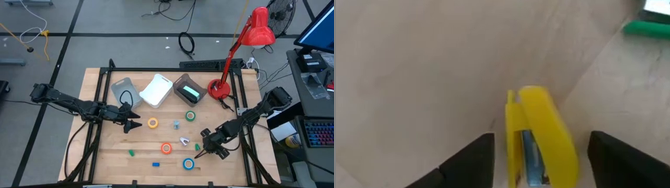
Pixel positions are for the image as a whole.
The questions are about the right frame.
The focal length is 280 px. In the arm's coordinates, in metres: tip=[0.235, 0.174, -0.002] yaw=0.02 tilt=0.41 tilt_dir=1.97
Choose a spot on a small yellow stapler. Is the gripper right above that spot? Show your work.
Small yellow stapler: at (540, 155)
Where the gripper would land: (542, 142)
Error right in the image ≈ 0.000 m
Error up in the image ≈ -0.003 m
Image right, in the arm's axes = (cos(yaw), sin(yaw)) = (cos(0.02), sin(0.02)) = (1.000, 0.020)
Image up, in the arm's axes = (-sin(yaw), cos(yaw)) = (-0.020, 1.000)
Move = error right * image right + error up * image up = 0.000 * (1.000, 0.020) + (-0.003) * (-0.020, 1.000) = (0.000, -0.003) m
New position = tip + move = (0.235, 0.174) + (0.000, -0.003) = (0.235, 0.171) m
Length of the move = sqrt(0.000^2 + (-0.003)^2) = 0.003 m
Lined up (within 0.02 m)? 0.003 < 0.02, so yes
